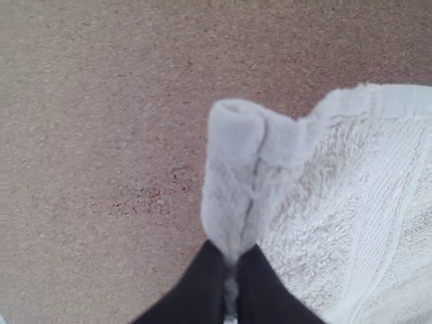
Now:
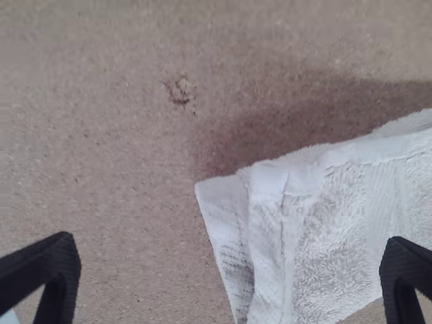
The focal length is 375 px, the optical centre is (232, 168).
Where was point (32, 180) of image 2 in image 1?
out of view
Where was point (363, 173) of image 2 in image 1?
moved
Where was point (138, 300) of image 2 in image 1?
out of view
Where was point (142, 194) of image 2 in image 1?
out of view
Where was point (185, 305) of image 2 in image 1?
out of view
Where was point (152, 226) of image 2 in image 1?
out of view
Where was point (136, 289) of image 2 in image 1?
out of view
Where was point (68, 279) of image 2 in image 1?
on the gripper
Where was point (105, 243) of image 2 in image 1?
out of view
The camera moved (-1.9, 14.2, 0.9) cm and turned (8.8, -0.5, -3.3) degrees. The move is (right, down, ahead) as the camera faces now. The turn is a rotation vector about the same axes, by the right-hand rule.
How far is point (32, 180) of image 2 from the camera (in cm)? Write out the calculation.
In image 1: out of view, so can't triangulate
Estimated depth ≈ 16.2 cm
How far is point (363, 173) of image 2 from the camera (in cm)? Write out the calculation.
In image 1: it moved, so can't triangulate
Estimated depth ≈ 15.0 cm
